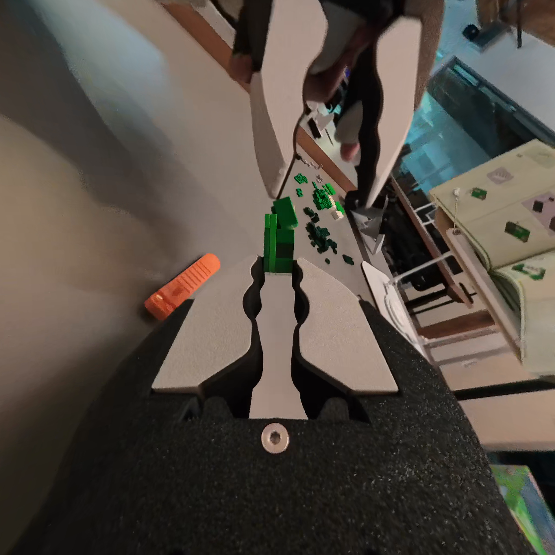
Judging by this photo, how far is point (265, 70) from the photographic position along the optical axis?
105 millimetres

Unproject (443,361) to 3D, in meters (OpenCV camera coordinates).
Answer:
(2.251, 1.140, 3.151)

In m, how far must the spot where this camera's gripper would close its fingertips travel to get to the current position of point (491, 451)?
3.998

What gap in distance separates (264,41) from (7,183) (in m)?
0.145

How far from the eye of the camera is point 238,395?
0.074 m

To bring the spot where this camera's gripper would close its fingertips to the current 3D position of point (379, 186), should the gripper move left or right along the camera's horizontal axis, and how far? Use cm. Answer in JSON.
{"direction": "right", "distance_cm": 6.0}

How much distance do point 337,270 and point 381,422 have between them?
34.1 centimetres

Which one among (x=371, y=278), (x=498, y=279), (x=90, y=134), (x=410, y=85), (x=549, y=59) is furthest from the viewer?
(x=549, y=59)

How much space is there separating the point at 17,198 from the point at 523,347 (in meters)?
0.535

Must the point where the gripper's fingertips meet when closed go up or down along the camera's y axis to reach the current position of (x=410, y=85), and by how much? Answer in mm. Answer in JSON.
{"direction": "up", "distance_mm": 93}

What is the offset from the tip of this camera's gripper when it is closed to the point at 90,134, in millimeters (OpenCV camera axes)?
(-134, -92, 22)

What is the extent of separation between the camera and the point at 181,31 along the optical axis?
0.359m

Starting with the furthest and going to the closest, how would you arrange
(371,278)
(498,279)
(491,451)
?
1. (491,451)
2. (371,278)
3. (498,279)

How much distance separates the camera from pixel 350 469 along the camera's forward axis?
45 millimetres

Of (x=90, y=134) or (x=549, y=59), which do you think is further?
(x=549, y=59)

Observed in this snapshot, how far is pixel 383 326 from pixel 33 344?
145mm

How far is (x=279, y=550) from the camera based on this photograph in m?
0.036

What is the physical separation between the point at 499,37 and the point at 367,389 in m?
6.487

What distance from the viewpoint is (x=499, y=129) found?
11.747 ft

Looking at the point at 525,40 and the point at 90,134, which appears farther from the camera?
the point at 525,40

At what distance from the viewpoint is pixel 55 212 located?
12.9 cm

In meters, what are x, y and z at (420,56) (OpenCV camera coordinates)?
(0.075, -0.116, 0.122)

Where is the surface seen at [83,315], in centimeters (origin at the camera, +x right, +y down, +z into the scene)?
(-9.8, 1.9, 11.8)

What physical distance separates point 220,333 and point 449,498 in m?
0.066

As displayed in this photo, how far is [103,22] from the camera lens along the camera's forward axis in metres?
0.232

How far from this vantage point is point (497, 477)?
333 mm

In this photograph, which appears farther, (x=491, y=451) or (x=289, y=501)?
(x=491, y=451)
